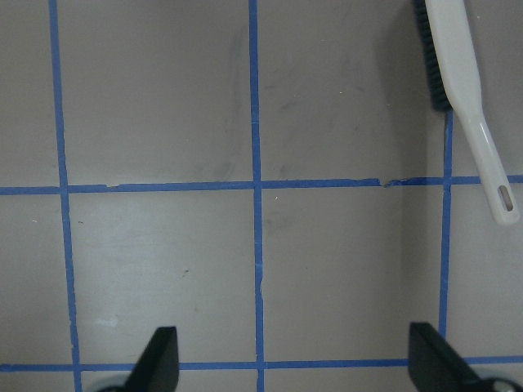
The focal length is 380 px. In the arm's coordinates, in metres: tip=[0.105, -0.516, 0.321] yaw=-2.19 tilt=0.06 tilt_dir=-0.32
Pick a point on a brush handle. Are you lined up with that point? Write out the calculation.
Brush handle: at (498, 191)
Where the gripper would land: (278, 231)
Error right in the picture ≈ 0.230 m
Error up in the picture ≈ 0.051 m
Picture right, in the arm's axes = (cos(yaw), sin(yaw)) = (cos(-2.19), sin(-2.19)) = (-0.580, -0.814)
Picture up, in the arm's axes = (-sin(yaw), cos(yaw)) = (0.814, -0.580)
Move = error right * picture right + error up * picture up = 0.230 * (-0.580, -0.814) + 0.051 * (0.814, -0.580) = (-0.092, -0.217) m
New position = tip + move = (0.105, -0.516) + (-0.092, -0.217) = (0.013, -0.733) m
Length of the move = sqrt((-0.092)^2 + (-0.217)^2) = 0.236 m
Lined up (within 0.02 m)? 0.236 >= 0.02, so no
